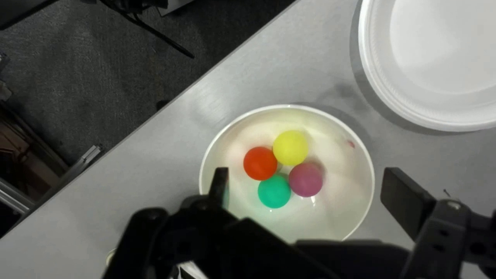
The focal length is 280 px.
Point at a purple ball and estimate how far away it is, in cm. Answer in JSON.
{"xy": [305, 174], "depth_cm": 32.1}
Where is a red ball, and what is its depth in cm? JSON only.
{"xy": [260, 161], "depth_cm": 31.8}
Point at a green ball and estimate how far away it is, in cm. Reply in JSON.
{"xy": [274, 190], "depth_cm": 32.6}
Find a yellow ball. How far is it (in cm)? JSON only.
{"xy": [290, 147], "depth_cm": 30.7}
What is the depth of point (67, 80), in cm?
115.6
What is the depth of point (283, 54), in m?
0.317
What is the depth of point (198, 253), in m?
0.117
